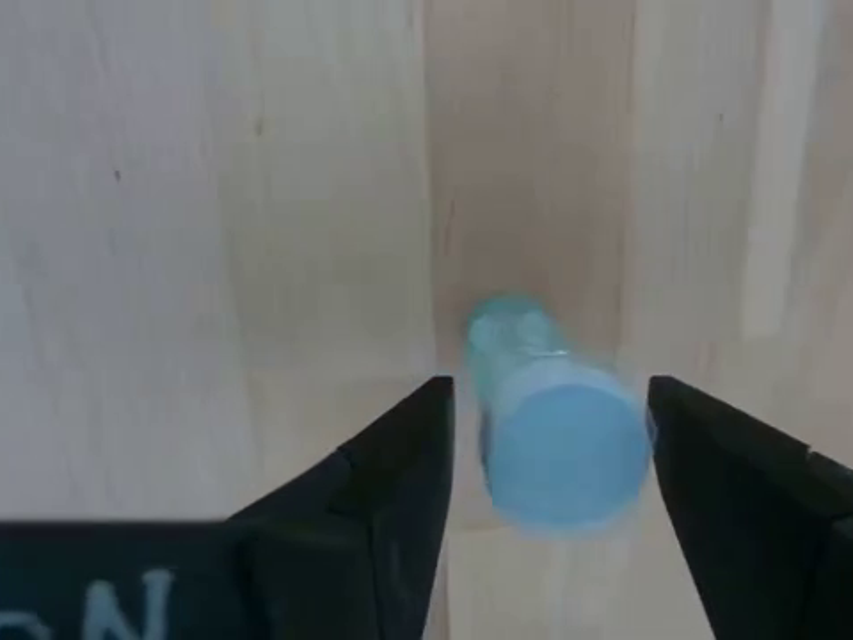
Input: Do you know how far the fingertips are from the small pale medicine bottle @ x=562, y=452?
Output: 16 mm
